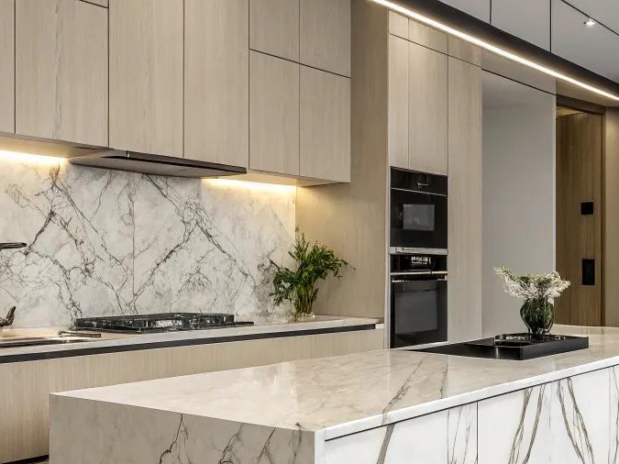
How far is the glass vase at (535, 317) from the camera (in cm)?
319.1
